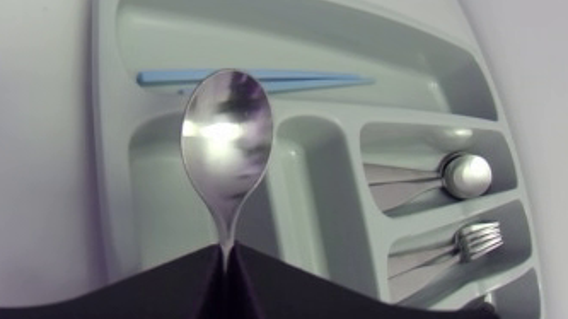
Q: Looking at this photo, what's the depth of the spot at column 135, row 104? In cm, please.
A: 14.5 cm
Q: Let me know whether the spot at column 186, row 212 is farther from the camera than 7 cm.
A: Yep
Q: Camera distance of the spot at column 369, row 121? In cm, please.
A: 21.1 cm
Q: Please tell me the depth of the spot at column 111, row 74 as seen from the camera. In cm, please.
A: 14.4 cm
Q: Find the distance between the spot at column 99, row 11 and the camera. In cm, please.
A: 14.9 cm
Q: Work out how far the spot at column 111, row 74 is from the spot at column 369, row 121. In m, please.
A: 0.135 m
